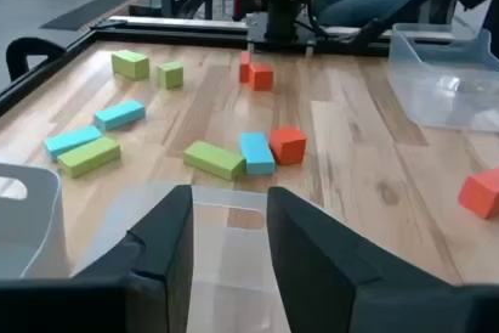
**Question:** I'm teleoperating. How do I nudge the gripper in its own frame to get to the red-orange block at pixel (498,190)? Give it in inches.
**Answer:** Right 9.9 in; down 4.2 in; forward 8.5 in

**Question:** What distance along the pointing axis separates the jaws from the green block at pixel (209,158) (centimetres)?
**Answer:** 28.7 cm

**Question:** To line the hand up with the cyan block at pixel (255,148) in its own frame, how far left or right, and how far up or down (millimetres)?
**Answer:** Right 43 mm; down 102 mm

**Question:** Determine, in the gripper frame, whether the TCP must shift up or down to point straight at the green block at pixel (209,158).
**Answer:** Down

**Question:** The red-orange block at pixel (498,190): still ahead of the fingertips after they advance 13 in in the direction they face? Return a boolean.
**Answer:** False

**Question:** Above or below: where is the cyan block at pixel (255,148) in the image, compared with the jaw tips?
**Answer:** Above

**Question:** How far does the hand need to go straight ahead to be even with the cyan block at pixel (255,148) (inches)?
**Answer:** 12.0 in

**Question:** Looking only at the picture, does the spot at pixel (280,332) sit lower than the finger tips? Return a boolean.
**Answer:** True

